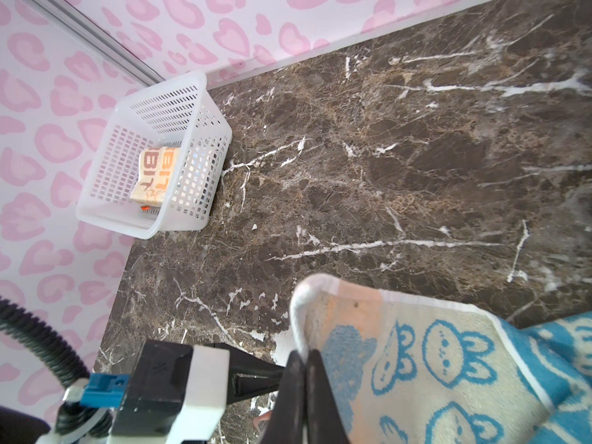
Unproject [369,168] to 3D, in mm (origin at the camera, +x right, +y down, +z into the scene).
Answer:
(95, -64, 317)

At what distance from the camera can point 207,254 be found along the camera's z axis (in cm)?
44.1

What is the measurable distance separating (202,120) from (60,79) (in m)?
0.372

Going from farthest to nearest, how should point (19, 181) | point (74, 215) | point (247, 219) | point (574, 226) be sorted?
point (74, 215) > point (19, 181) > point (247, 219) > point (574, 226)

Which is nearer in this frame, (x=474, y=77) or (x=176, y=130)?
(x=474, y=77)

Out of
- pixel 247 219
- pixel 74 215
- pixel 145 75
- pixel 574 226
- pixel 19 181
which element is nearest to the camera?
pixel 574 226

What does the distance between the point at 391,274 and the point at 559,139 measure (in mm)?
193

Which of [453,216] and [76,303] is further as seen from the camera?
[76,303]

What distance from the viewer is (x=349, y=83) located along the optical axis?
369 millimetres

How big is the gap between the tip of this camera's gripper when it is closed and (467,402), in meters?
0.198

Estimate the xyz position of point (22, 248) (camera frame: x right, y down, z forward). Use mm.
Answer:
(-536, 49, 503)

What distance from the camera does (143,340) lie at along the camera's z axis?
1.566ft

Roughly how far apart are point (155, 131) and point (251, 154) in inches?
12.73

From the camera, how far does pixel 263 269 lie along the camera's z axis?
367mm

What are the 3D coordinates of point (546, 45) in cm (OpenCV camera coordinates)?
(25.5, -16.8, 24.5)

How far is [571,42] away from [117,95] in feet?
2.592

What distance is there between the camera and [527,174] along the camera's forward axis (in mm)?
228

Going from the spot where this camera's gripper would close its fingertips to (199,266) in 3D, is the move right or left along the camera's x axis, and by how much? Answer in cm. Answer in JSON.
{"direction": "left", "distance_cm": 17.2}

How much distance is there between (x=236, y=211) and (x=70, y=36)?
50.6 cm

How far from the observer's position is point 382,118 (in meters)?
0.325

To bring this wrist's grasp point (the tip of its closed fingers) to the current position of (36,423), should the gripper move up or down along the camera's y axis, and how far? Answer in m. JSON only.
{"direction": "down", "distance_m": 0.060}

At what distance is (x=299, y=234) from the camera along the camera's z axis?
13.75 inches

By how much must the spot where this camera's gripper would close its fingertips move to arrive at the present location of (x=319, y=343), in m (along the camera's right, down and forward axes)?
(0.012, 0.017, 0.052)

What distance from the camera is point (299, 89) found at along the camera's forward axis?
0.424m

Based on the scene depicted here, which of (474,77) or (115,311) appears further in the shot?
(115,311)

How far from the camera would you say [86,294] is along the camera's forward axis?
1.931ft

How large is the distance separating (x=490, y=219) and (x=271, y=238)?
265 millimetres
